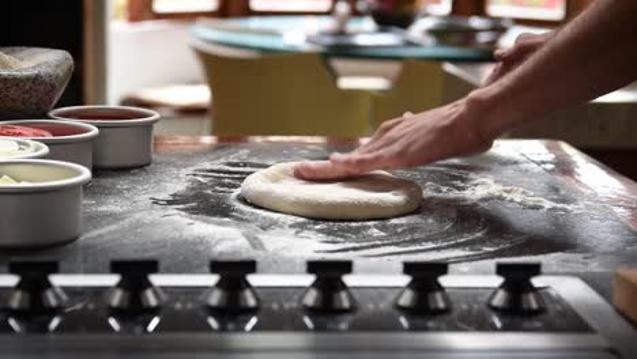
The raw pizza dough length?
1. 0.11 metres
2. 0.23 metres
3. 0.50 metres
2.
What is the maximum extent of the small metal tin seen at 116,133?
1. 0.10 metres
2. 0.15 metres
2.
